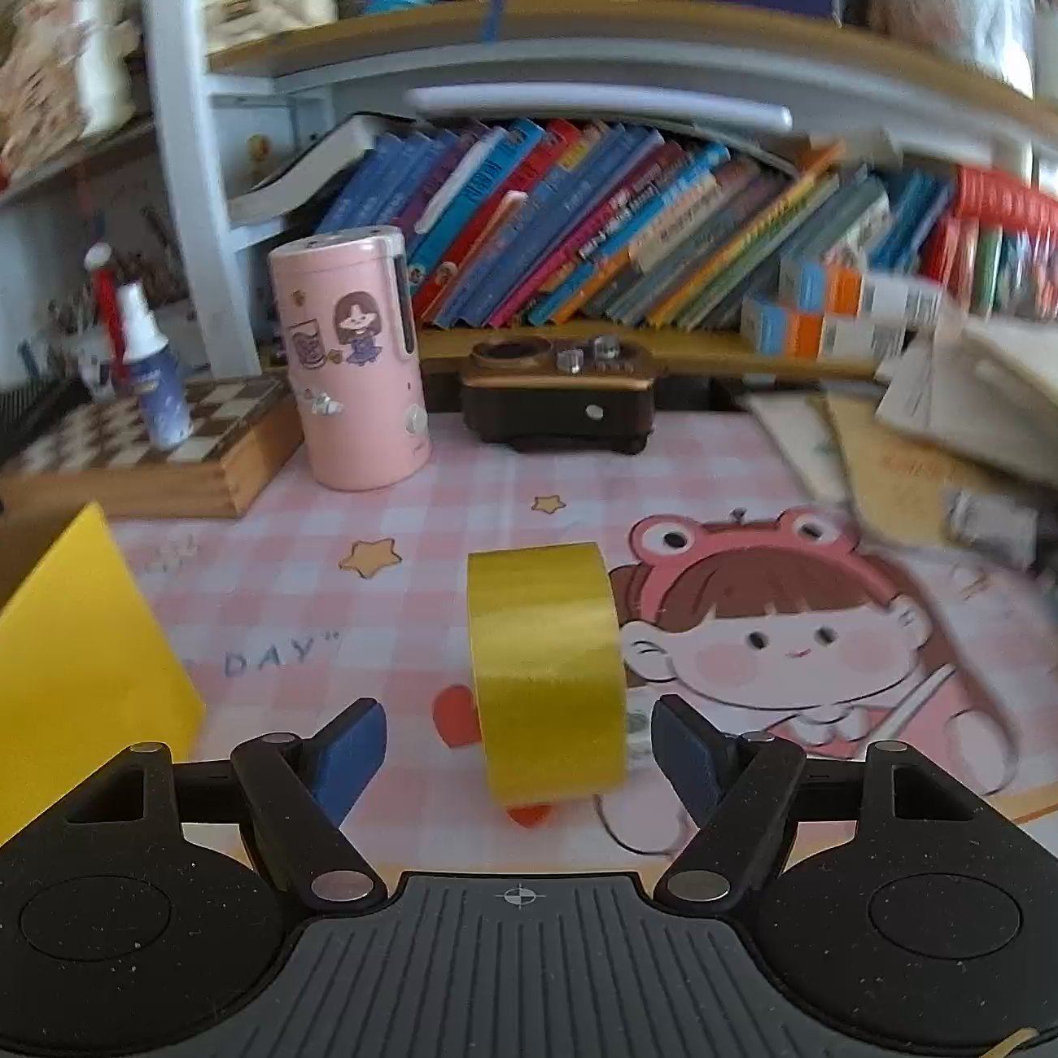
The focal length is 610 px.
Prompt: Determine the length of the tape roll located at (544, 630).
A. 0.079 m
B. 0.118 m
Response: A.

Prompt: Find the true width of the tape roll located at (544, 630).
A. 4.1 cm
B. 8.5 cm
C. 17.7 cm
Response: A.

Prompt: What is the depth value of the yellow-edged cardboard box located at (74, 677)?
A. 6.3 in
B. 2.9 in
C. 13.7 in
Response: A.

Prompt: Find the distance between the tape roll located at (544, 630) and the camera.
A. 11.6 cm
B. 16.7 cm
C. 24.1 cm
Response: B.

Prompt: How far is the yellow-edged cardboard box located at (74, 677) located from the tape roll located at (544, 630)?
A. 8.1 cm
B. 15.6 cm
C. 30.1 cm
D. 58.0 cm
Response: B.

